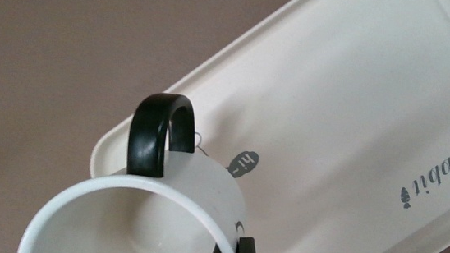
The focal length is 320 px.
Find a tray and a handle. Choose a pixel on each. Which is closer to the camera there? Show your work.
Tray: at (359, 113), depth ~ 24.7 cm
Handle: at (164, 112), depth ~ 14.1 cm
Comparison: 14.1 < 24.7
Answer: handle
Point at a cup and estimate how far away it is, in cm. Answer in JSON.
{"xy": [149, 222], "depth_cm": 19.8}
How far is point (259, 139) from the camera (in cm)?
25.0
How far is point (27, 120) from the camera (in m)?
0.26
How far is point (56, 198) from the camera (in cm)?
12.4
